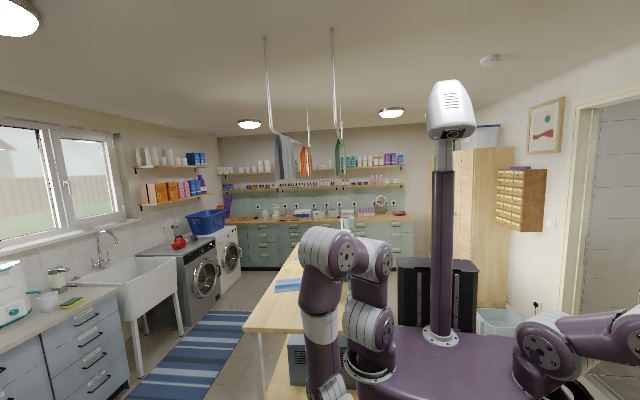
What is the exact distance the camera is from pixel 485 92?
7.585 feet

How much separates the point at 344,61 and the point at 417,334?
4.872ft

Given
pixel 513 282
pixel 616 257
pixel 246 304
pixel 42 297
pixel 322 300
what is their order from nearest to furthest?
pixel 322 300 → pixel 42 297 → pixel 616 257 → pixel 513 282 → pixel 246 304

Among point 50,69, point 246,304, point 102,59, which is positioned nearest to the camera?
point 102,59

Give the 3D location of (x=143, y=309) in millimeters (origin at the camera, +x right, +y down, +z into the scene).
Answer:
(-1499, 930, 2007)

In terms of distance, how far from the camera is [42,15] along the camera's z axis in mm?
928

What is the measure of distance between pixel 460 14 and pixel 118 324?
290.7 centimetres

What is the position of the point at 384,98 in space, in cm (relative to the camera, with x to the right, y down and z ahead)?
(63.9, -100.5, 233.9)

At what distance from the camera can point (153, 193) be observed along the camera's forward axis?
263.7 cm

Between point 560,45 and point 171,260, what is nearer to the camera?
point 560,45

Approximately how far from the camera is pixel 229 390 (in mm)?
1839

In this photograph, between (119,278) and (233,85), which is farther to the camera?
(119,278)

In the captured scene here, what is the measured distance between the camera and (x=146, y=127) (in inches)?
110.51

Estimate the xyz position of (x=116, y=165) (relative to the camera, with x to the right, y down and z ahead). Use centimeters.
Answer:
(-216.7, -36.7, 251.6)

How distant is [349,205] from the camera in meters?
4.183

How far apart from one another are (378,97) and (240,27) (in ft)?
5.086

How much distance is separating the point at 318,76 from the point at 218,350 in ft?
8.429

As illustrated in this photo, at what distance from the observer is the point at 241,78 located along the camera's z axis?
1.655 meters

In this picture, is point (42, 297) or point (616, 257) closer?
point (42, 297)

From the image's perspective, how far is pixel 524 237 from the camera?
7.773 ft

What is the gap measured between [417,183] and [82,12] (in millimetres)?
4035

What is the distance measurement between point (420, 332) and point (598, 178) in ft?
7.418

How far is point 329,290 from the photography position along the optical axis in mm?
405
